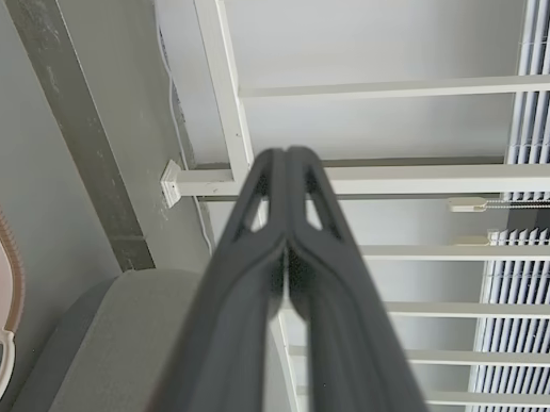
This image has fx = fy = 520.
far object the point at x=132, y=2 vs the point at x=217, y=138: The point at x=217, y=138
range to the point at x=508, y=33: 97 centimeters
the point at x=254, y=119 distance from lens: 112 centimeters
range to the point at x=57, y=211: 81 centimeters
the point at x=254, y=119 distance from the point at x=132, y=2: 36 centimeters
